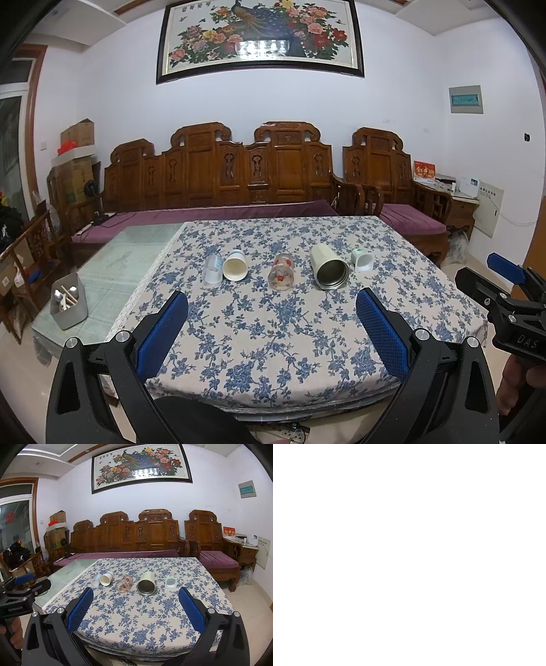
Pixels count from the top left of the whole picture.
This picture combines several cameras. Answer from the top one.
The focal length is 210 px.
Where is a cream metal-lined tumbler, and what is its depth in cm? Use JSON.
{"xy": [329, 268], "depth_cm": 54.6}
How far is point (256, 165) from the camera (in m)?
1.575
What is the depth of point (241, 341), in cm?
38.0
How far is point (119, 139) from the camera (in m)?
1.461
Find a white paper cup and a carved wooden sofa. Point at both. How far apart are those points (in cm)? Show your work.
White paper cup: at (235, 265), depth ≈ 56.2 cm
Carved wooden sofa: at (219, 181), depth ≈ 158.7 cm
Offset in the image plane ≈ 58.9 cm
Depth offset = 158.7 - 56.2 = 102.5 cm
Straight-line distance = sqrt(offset in the image plane^2 + depth offset^2) = sqrt(58.9^2 + 102.5^2) = 118.2 cm
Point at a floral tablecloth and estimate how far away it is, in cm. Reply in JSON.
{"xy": [273, 342], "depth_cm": 38.0}
